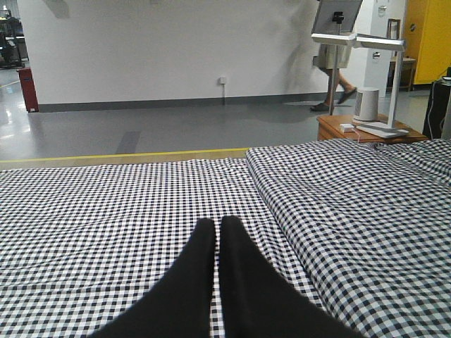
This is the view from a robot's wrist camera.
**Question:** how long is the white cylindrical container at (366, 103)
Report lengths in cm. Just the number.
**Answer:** 18.2

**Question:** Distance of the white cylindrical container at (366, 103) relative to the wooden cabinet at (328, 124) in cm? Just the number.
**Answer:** 22.4

